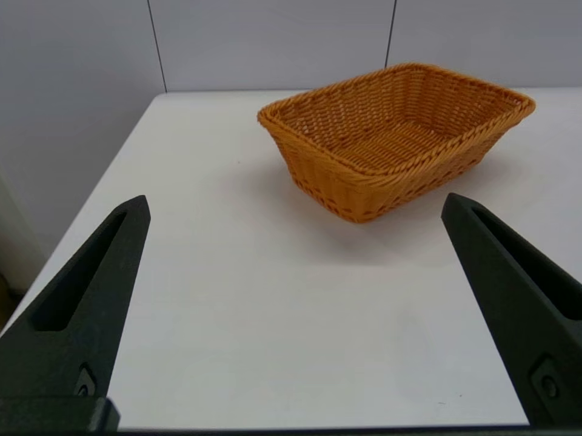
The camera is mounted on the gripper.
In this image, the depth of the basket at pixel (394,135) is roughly 572 millimeters.
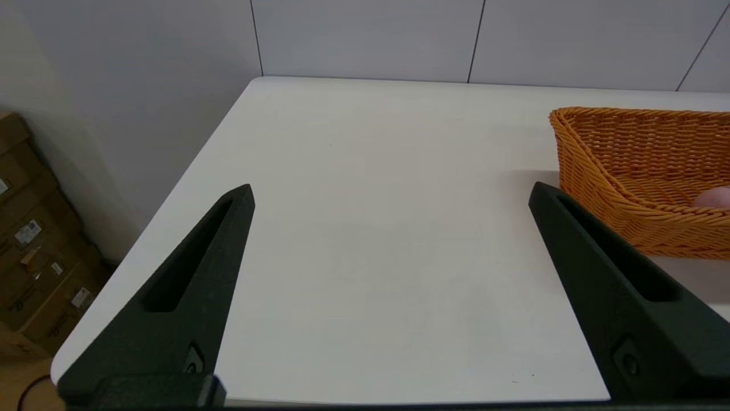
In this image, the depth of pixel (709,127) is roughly 448 millimeters.
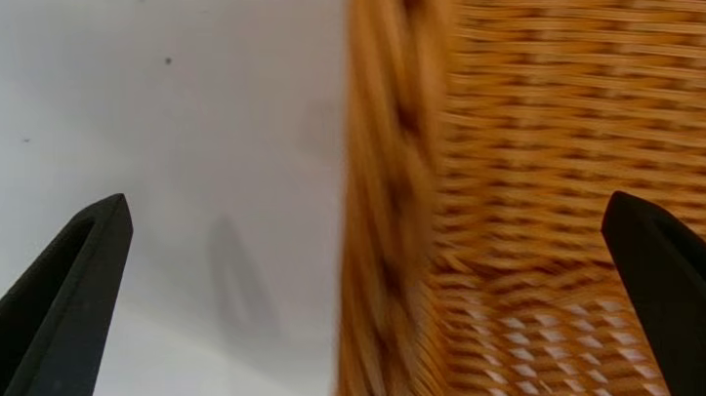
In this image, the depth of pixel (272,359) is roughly 204 millimeters.
